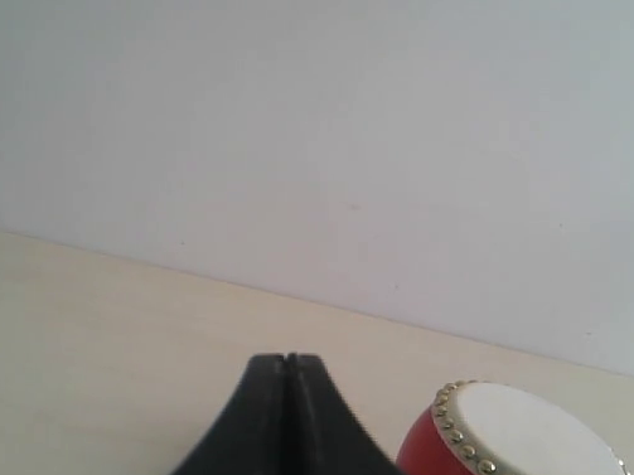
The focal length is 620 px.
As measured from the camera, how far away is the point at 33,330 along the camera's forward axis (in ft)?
1.68

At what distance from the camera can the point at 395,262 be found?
2.337 feet

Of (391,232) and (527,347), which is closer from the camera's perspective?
(391,232)

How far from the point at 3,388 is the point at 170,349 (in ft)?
0.47

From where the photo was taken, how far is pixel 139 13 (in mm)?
584

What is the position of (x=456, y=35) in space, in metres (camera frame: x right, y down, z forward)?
(0.137, -0.199, 0.621)

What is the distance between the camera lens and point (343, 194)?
67.5 centimetres

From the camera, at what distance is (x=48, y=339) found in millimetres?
506

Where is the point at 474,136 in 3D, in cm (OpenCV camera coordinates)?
(16.5, -10.6, 66.3)

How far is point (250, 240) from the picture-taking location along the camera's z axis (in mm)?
685

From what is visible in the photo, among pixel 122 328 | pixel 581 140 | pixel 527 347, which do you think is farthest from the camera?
pixel 527 347

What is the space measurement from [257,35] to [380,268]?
0.29 meters

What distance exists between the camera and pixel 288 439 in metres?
0.10

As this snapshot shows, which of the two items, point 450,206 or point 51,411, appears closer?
point 51,411

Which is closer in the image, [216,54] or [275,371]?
[275,371]

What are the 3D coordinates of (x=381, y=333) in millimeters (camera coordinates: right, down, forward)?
(72, 107, 699)

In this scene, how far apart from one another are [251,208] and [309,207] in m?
0.06

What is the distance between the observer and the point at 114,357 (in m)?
0.51

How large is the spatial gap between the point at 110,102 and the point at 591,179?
1.694ft

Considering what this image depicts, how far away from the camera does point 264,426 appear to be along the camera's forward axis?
0.09 m

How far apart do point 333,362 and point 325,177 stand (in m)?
0.20

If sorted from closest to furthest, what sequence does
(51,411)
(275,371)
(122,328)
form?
1. (275,371)
2. (51,411)
3. (122,328)

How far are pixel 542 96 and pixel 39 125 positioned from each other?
0.51m
